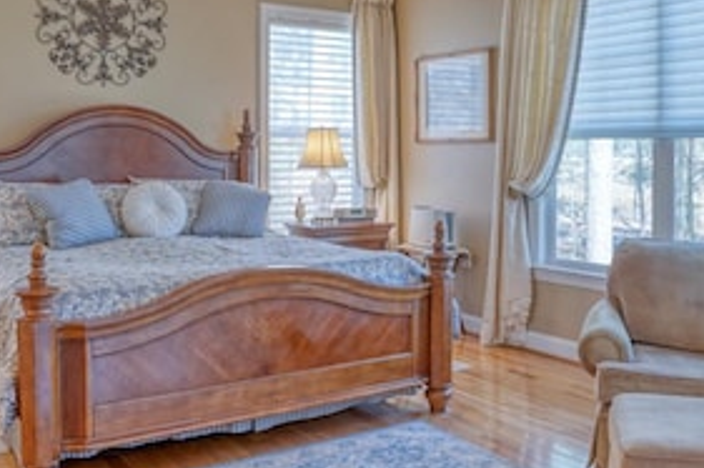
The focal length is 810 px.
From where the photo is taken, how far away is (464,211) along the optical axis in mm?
5765

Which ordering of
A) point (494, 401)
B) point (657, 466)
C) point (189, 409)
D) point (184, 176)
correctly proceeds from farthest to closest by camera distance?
point (184, 176), point (494, 401), point (189, 409), point (657, 466)

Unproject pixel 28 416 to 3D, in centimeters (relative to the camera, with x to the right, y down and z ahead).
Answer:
(-118, 66, 301)

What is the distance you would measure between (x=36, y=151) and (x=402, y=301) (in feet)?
8.26

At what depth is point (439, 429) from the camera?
3.80 metres

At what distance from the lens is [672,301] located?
360 centimetres

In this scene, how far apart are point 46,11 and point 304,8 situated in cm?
183

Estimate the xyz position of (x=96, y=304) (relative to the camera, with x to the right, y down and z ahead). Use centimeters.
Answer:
(-98, 26, 315)

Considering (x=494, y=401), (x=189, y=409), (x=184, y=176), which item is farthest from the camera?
(x=184, y=176)

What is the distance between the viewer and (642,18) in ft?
14.9

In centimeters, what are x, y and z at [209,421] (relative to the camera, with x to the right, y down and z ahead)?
(-59, 77, 342)

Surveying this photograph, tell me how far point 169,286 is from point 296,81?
9.95 ft

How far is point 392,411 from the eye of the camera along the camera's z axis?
406 centimetres

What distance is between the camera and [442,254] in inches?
160

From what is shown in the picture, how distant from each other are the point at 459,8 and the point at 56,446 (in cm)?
399

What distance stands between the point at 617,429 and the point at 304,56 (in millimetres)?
4117

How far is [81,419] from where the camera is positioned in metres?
3.13

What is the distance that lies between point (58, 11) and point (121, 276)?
98.9 inches

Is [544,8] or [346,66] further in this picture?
[346,66]

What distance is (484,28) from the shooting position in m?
5.48

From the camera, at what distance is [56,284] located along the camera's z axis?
10.4ft

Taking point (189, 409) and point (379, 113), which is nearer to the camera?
point (189, 409)

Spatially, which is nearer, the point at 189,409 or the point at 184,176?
the point at 189,409
